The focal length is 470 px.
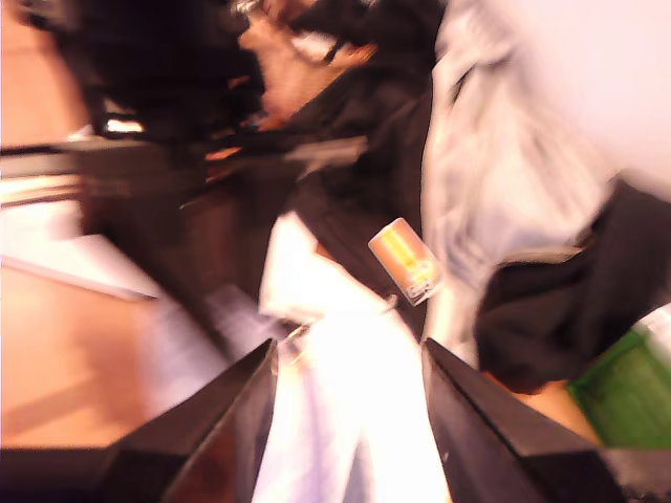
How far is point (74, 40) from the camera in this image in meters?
0.15

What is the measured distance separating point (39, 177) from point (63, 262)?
346 mm

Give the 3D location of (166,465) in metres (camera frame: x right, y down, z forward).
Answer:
(-0.025, 0.030, 0.068)

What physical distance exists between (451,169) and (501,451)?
0.48m

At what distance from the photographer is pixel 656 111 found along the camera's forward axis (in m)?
0.58

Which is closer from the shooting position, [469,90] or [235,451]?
[235,451]

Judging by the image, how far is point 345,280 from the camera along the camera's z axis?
52.8 centimetres

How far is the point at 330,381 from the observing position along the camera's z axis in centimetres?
43.9

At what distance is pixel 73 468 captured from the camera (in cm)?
5.5

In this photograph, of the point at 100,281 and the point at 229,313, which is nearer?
the point at 229,313

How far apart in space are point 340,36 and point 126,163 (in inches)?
23.99

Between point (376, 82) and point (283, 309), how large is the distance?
315mm

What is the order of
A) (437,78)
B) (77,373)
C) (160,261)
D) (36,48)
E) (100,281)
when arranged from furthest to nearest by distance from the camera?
(36,48) > (437,78) > (100,281) > (77,373) > (160,261)

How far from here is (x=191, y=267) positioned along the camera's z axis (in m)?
0.15

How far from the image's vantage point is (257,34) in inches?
24.42

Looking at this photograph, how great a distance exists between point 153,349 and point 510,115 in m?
0.48

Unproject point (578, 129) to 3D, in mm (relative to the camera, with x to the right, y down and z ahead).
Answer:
(322, -171, 653)

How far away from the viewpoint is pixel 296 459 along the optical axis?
0.39m

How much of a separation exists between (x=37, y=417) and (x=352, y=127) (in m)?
0.43

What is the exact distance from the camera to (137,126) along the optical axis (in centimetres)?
14.8

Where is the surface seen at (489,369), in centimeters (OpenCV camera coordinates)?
(15.0, 11.9, 49.0)

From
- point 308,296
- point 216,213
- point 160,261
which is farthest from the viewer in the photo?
point 308,296

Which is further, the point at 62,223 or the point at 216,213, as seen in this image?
the point at 62,223
